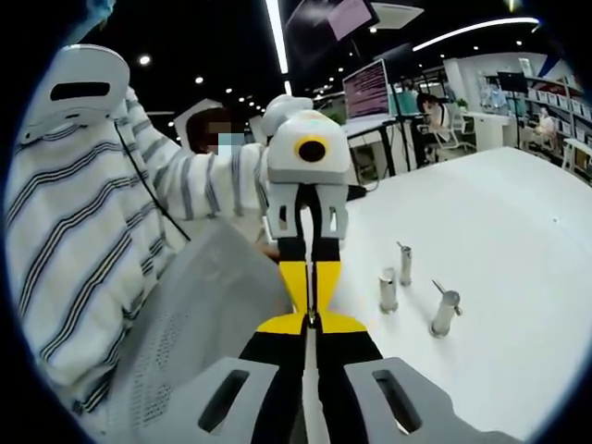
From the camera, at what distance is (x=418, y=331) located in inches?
7.03

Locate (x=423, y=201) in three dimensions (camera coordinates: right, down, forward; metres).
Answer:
(0.284, -0.062, 0.409)

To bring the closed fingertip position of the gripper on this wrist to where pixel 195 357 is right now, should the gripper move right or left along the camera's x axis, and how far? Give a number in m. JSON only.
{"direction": "left", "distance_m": 0.122}

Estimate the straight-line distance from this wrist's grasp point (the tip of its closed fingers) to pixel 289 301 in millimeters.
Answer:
197

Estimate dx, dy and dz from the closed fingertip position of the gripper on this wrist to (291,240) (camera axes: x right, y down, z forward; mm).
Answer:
(-15, -50, 39)

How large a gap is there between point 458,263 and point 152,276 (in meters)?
0.412

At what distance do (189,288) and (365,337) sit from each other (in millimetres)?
214

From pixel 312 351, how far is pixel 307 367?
24 millimetres

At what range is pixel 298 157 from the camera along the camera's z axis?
6.22 inches

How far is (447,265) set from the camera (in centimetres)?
23.8

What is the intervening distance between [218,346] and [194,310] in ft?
0.171

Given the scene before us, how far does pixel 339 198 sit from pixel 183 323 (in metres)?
0.218

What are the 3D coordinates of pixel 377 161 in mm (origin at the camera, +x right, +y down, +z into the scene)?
(929, -839, 2297)

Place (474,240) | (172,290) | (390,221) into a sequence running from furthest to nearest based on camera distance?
(390,221) > (474,240) > (172,290)

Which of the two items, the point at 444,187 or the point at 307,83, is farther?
the point at 307,83

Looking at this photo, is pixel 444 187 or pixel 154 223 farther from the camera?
pixel 444 187

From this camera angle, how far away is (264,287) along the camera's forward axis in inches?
11.68

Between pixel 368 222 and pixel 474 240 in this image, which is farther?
pixel 368 222

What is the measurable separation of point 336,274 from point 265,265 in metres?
0.203

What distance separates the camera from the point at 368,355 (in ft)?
0.197

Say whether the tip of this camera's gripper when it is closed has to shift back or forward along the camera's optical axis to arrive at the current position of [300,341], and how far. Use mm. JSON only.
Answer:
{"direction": "back", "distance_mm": 49}

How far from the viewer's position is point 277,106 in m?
0.152

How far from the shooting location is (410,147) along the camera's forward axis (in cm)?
184.5

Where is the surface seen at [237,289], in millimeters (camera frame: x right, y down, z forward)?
(-97, 89, 259)

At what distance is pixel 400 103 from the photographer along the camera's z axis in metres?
1.466

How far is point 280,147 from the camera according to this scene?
155 millimetres

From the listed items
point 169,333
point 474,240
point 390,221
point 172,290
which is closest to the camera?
point 169,333
